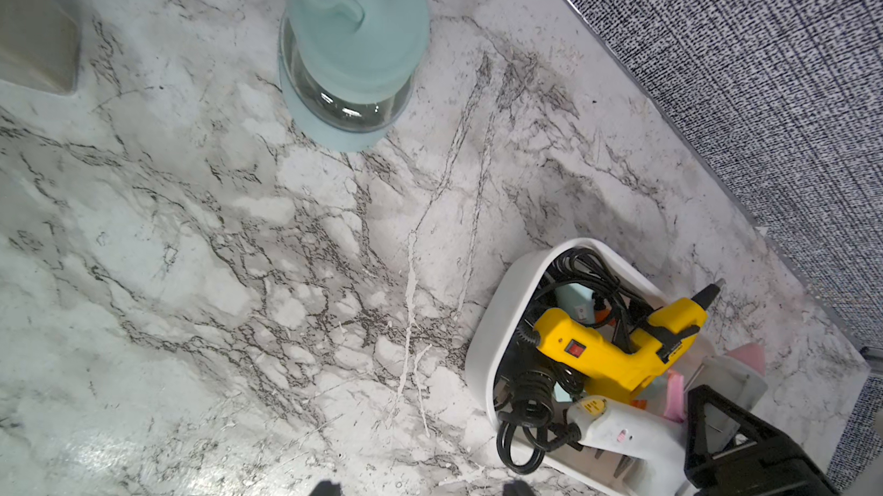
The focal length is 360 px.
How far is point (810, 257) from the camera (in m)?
0.469
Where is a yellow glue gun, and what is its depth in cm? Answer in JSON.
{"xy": [617, 373], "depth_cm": 26.2}
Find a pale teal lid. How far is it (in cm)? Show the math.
Position in the image: (356, 8)
Edges: (295, 34), (428, 34)
Size in the image = 428 - 295 = 133 px
Real size ≈ 6.2 cm
Distance from the camera = focal length * real size / size in the image = 360 * 6.2 / 133 = 16.8 cm
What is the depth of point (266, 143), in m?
0.253
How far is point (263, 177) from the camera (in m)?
0.255
